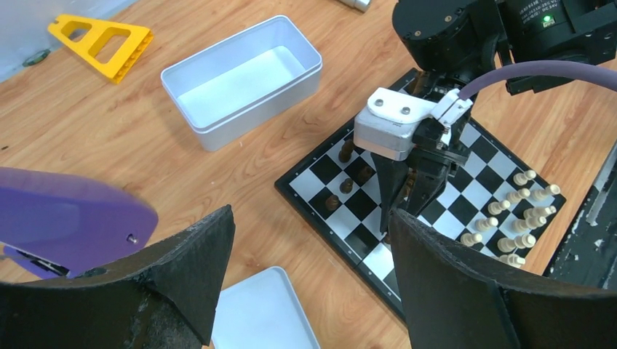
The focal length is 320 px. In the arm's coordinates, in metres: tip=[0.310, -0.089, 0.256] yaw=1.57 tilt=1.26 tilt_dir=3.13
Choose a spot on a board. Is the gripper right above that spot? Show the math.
Board: pixel (481, 185)
Spot straight below the gripper: (301, 266)
Offset right in the picture ≈ 0.239 m
Offset up in the picture ≈ 0.107 m
Picture right, in the arm's axes = (cos(yaw), sin(yaw)) = (cos(1.57), sin(1.57)) = (0.001, 1.000)
Picture up, in the arm's axes = (-sin(yaw), cos(yaw)) = (-1.000, 0.001)
Move = offset right × picture right + offset up × picture up = 0.239 × (0.001, 1.000) + 0.107 × (-1.000, 0.001) = (-0.107, 0.239) m
Goal = tip + move = (0.310, -0.089) + (-0.107, 0.239) = (0.203, 0.150) m
Length of the move = √((-0.107)² + 0.239²) = 0.262 m
Lined up (within 0.02 m)? 0.262 ≥ 0.02, so no
